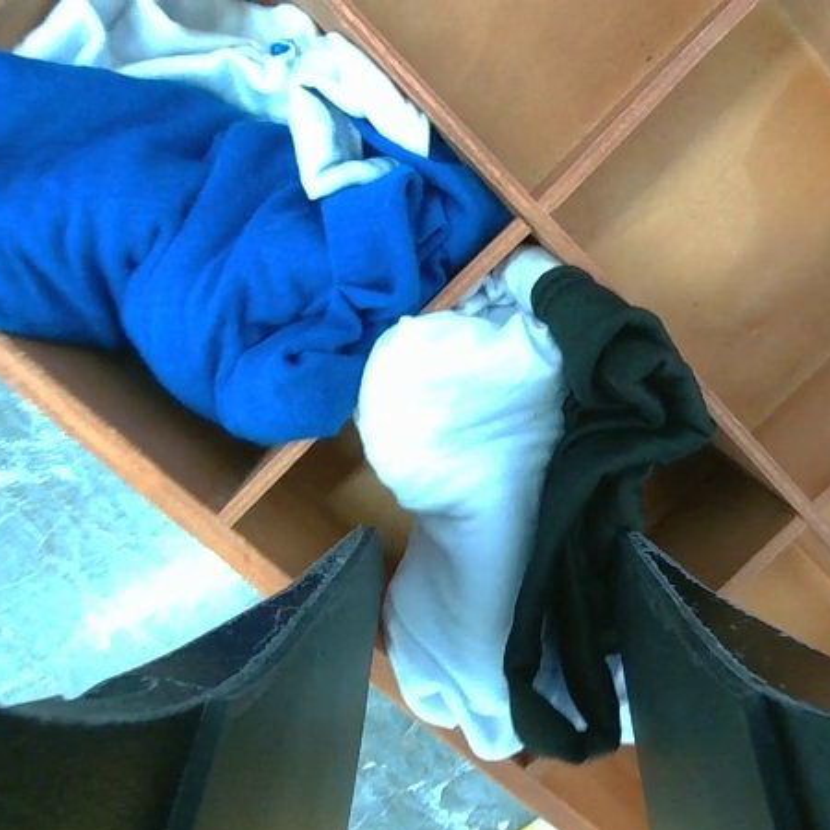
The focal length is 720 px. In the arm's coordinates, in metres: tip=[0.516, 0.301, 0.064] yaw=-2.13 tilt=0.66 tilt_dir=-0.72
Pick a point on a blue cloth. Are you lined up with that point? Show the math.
Blue cloth: at (106, 211)
Where the gripper would land, going straight down: (496, 545)
Error right in the picture ≈ -0.066 m
Error up in the picture ≈ 0.065 m
Picture right, in the arm's axes = (cos(yaw), sin(yaw)) = (cos(-2.13), sin(-2.13)) = (-0.531, -0.848)
Picture up, in the arm's axes = (-sin(yaw), cos(yaw)) = (0.848, -0.531)
Move = error right · picture right + error up · picture up = -0.066 · (-0.531, -0.848) + 0.065 · (0.848, -0.531) = (0.090, 0.021) m
Goal = tip + move = (0.516, 0.301) + (0.090, 0.021) = (0.606, 0.322) m
Distance to move = √(0.090² + 0.021²) = 0.092 m
Lined up (within 0.02 m)? 0.092 ≥ 0.02, so no
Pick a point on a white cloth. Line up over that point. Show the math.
White cloth: at (462, 386)
Where the gripper would land, going straight down: (496, 545)
Error right in the picture ≈ -0.007 m
Error up in the picture ≈ 0.034 m
Picture right, in the arm's axes = (cos(yaw), sin(yaw)) = (cos(-2.13), sin(-2.13)) = (-0.531, -0.848)
Picture up, in the arm's axes = (-sin(yaw), cos(yaw)) = (0.848, -0.531)
Move = error right · picture right + error up · picture up = -0.007 · (-0.531, -0.848) + 0.034 · (0.848, -0.531) = (0.033, -0.012) m
Goal = tip + move = (0.516, 0.301) + (0.033, -0.012) = (0.549, 0.289) m
Distance to move = √(0.033² + (-0.012)²) = 0.035 m
Lined up to begin with (within 0.02 m)? 0.035 ≥ 0.02, so no
